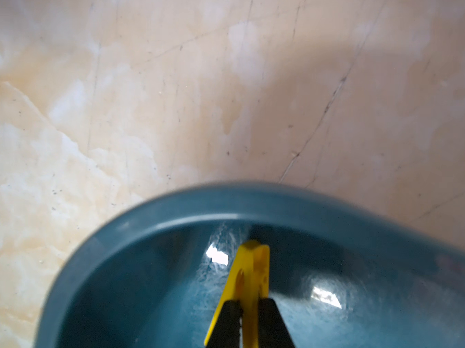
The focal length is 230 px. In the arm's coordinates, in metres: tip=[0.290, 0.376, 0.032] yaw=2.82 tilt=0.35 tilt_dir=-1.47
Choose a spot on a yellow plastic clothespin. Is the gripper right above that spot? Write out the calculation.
Yellow plastic clothespin: pixel (248, 282)
Going straight down, the gripper lands at: (246, 318)
Offset right in the image ≈ 0.001 m
Offset up in the image ≈ 0.017 m
Image right, in the arm's axes = (cos(yaw), sin(yaw)) = (cos(2.82), sin(2.82)) = (-0.949, 0.316)
Image up, in the arm's axes = (-sin(yaw), cos(yaw)) = (-0.316, -0.949)
Move = offset right * image right + offset up * image up = 0.001 * (-0.949, 0.316) + 0.017 * (-0.316, -0.949) = (-0.006, -0.016) m
Target = tip + move = (0.290, 0.376) + (-0.006, -0.016) = (0.284, 0.360) m
Distance to move = sqrt((-0.006)^2 + (-0.016)^2) = 0.017 m
Lined up (within 0.02 m)? 0.017 < 0.02, so yes
